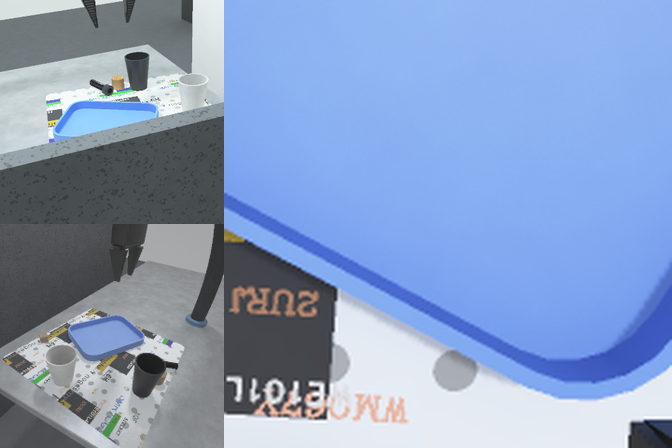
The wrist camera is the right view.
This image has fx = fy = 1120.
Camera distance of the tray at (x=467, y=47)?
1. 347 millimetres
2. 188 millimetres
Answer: 1
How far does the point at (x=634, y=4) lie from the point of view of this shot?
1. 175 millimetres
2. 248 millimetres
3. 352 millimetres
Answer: 3
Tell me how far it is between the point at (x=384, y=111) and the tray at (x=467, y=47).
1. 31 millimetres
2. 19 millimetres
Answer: 1
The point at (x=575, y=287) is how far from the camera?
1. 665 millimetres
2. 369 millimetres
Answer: 2
